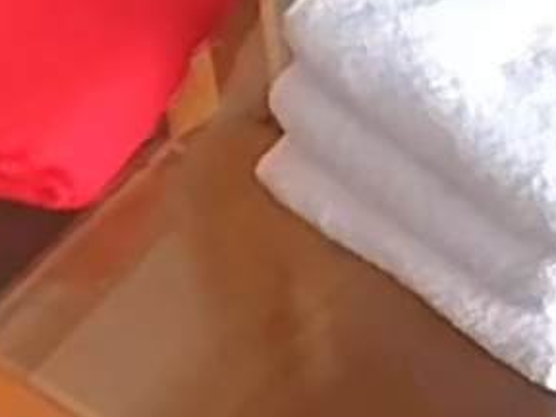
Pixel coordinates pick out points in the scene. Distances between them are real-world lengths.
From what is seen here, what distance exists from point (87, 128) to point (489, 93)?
0.620ft

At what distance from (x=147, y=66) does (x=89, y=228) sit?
0.361 meters

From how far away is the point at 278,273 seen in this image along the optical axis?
993 millimetres

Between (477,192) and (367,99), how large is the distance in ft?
0.203

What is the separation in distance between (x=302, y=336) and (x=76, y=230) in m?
0.178

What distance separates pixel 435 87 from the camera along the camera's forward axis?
556mm

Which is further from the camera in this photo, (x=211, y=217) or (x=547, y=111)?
(x=211, y=217)

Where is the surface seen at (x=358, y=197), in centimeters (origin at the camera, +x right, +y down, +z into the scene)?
(3.3, -0.4, 60.7)

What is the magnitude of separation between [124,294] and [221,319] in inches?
2.75

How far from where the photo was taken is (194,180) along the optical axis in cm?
101.9

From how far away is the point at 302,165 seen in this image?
2.052 ft

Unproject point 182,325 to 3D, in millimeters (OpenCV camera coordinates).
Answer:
(-66, 80, 1013)

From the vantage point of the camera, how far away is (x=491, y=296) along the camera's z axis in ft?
1.865

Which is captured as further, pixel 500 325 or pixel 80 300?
pixel 80 300

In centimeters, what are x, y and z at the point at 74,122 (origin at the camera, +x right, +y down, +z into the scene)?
(-8.9, -3.8, 64.4)

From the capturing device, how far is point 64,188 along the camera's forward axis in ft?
2.086

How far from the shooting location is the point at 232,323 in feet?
3.297

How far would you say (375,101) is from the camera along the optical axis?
57.5 centimetres

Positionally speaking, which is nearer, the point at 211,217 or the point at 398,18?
the point at 398,18

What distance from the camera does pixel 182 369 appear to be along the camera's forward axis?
3.320 feet

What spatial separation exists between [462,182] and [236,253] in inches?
18.01
